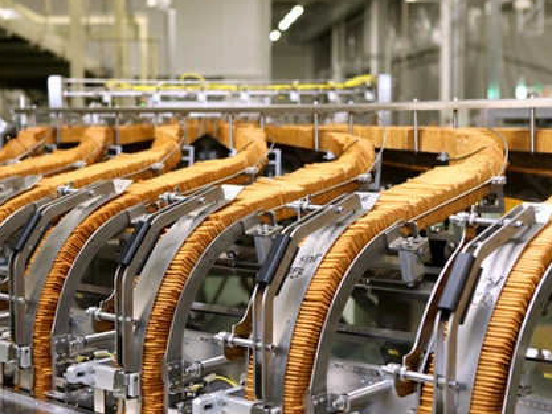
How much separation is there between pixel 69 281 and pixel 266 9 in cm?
548

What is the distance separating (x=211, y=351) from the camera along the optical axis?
90.3 inches

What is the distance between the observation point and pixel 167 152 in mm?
3428

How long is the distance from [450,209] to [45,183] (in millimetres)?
1488

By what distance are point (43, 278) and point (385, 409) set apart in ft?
3.35

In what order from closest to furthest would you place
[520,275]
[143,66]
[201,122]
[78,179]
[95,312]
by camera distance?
[520,275] → [95,312] → [78,179] → [201,122] → [143,66]

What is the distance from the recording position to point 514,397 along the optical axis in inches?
60.0

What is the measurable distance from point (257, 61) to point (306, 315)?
18.9 feet

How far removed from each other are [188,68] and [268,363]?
19.1 ft

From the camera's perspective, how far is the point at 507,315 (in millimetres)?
1562

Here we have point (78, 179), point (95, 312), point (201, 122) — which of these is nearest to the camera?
point (95, 312)

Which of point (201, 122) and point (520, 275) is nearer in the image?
point (520, 275)

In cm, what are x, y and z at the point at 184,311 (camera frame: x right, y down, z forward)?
(-22, 25, 212)

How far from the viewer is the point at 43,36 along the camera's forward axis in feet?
25.6

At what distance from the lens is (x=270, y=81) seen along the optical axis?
732 cm

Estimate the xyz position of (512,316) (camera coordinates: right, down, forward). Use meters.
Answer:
(0.41, 0.19, 1.56)

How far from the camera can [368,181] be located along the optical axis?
2.62m

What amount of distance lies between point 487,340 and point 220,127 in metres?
2.65

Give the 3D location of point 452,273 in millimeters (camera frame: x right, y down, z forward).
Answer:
(310, 117, 1570)

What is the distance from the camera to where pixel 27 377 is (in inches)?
97.0

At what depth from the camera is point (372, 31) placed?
8422 millimetres

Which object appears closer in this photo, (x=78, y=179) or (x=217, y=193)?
(x=217, y=193)

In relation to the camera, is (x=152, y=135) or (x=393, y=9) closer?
(x=152, y=135)
